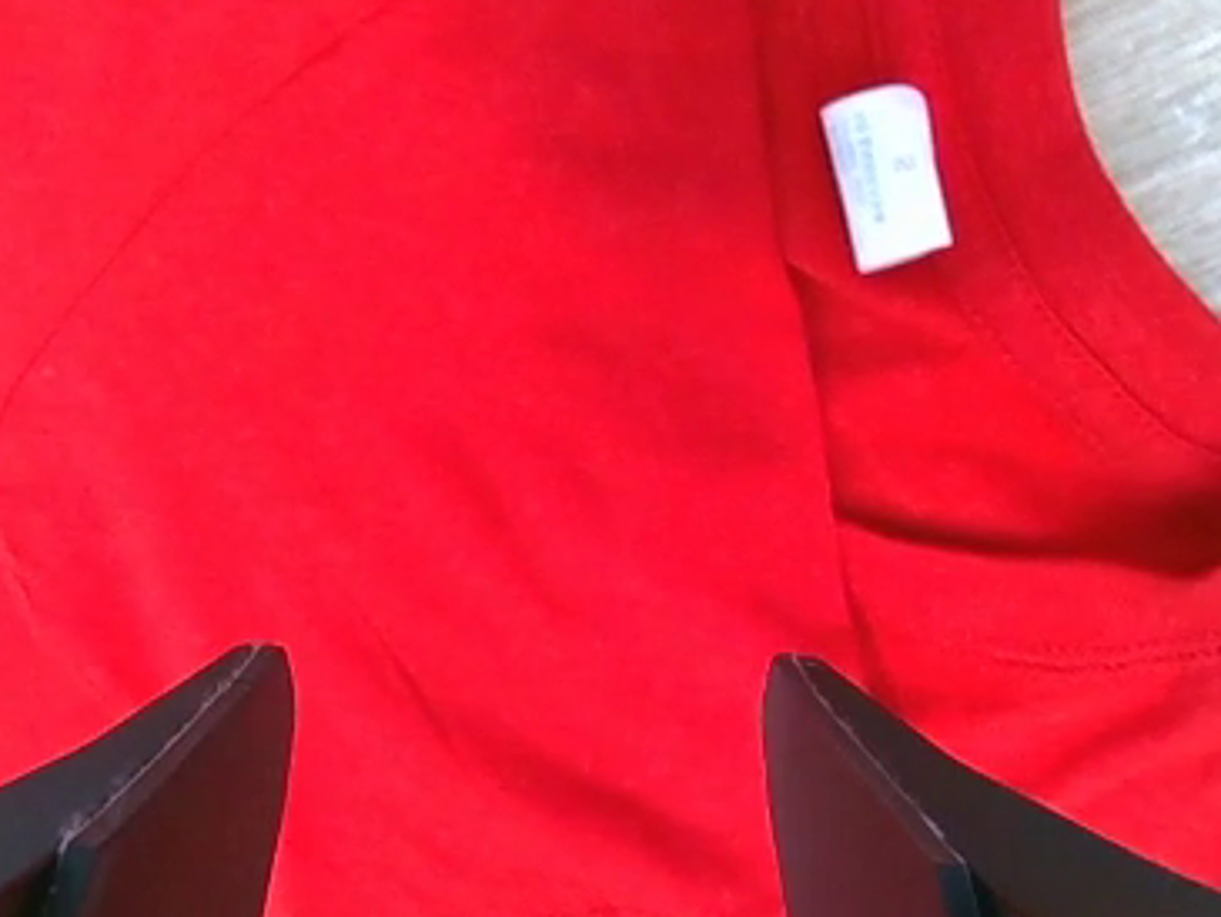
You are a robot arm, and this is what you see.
- As the frame is displayed, does the collar sit down or up from the white label?
- Down.
- Is the white label narrow enough to fit between fingers with a 1 inch opening? Return a boolean.
- True
- Tell me which way the white label should move sideways to be centred in the frame.
- Left.
